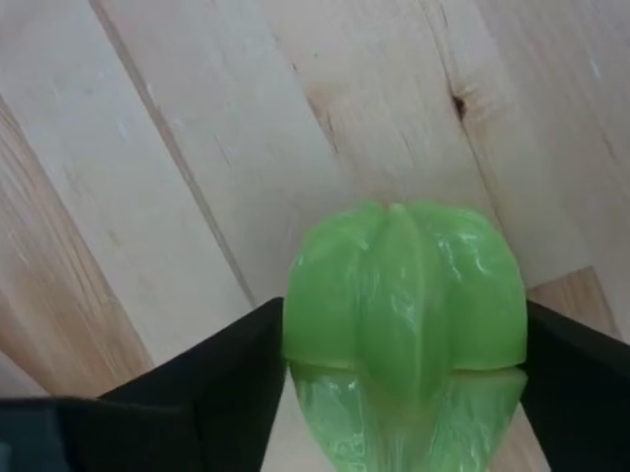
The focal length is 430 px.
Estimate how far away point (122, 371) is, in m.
0.148
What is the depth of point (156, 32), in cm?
11.7
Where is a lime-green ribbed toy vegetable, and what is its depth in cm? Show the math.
Location: (404, 308)
Edges: (284, 336), (525, 336)
Apparent size = 525 − 284 = 241 px
True size ≈ 5.0 cm
Distance from the camera = focal length × true size / apparent size = 430 × 5.0 / 241 = 8.9 cm
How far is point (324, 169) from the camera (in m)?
0.115
